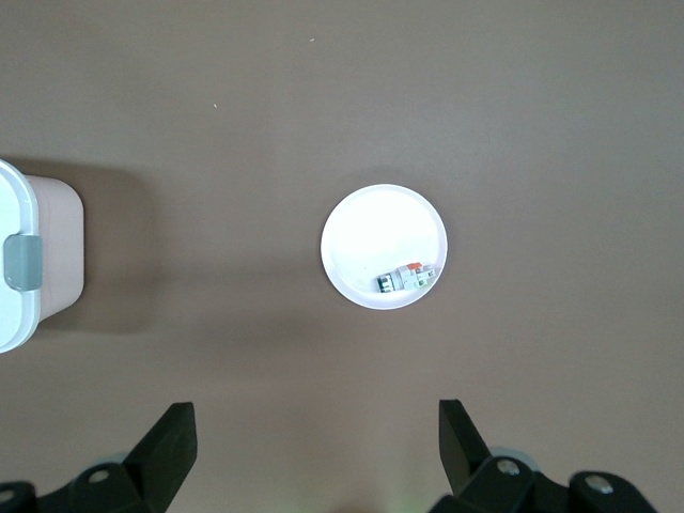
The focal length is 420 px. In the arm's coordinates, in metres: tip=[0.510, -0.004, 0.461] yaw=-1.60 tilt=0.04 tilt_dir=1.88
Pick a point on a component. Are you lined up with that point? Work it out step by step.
Component: at (406, 279)
Going straight down, the gripper lands at: (346, 257)
Offset right in the image ≈ 0.087 m
Offset up in the image ≈ -0.030 m
Image right, in the arm's axes = (cos(yaw), sin(yaw)) = (cos(-1.60), sin(-1.60)) = (-0.029, -1.000)
Image up, in the arm's axes = (-sin(yaw), cos(yaw)) = (1.000, -0.029)
Move = offset right × image right + offset up × image up = 0.087 × (-0.029, -1.000) + (-0.030) × (1.000, -0.029) = (-0.033, -0.086) m
New position = tip + move = (0.510, -0.004) + (-0.033, -0.086) = (0.477, -0.090) m
Distance to move = √((-0.033)² + (-0.086)²) = 0.092 m
Lined up (within 0.02 m)? 0.092 ≥ 0.02, so no
